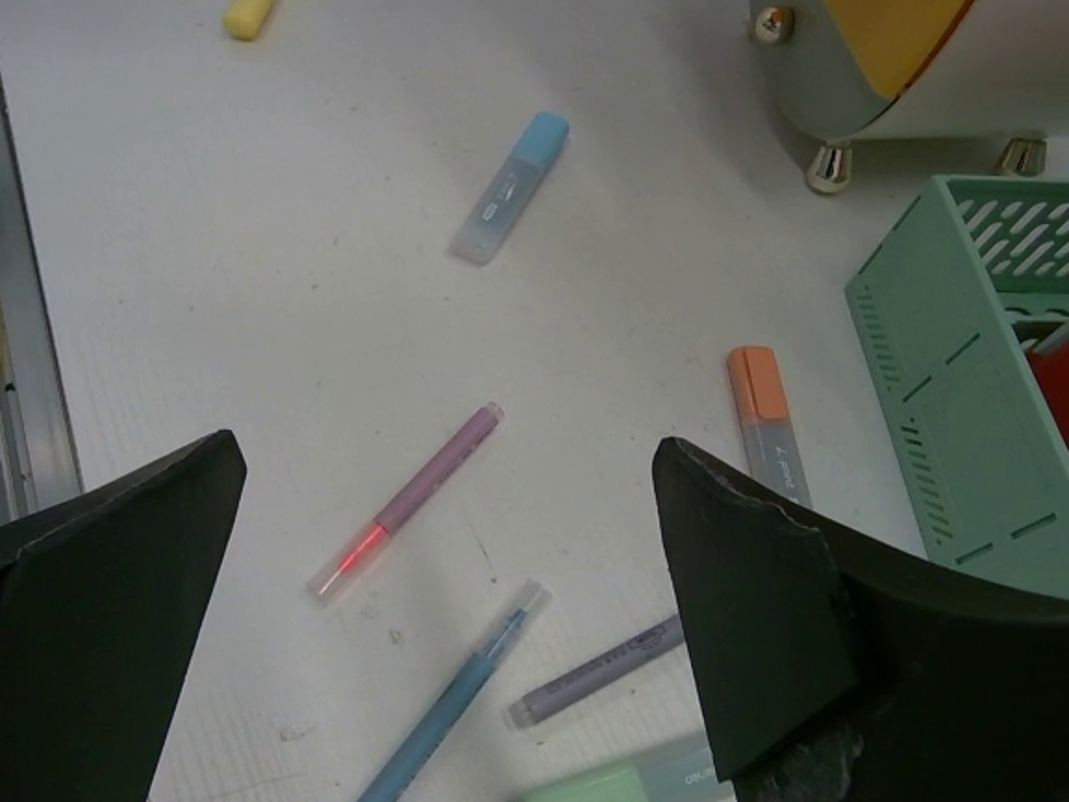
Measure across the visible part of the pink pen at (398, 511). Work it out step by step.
Real size ≈ 12.0 cm
Opposite edges: (316, 596), (499, 409)
Size in the image = √((499 - 316)² + (596 - 409)²) = 262 px
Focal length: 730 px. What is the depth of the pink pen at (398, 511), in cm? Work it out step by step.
Distance = focal length · real size / size in the image = 730 · 12.0 / 262 = 33.4 cm
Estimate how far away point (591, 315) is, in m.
0.393
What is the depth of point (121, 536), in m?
0.101
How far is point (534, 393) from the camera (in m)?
0.366
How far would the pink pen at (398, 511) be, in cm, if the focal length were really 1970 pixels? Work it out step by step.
Distance = focal length · real size / size in the image = 1970 · 12.0 / 262 = 90.2 cm
